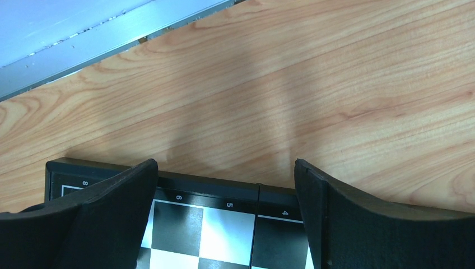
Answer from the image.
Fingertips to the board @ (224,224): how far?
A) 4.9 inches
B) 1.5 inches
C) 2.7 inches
B
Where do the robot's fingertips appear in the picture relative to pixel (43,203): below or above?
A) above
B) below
A
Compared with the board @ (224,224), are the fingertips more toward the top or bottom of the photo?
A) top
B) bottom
A
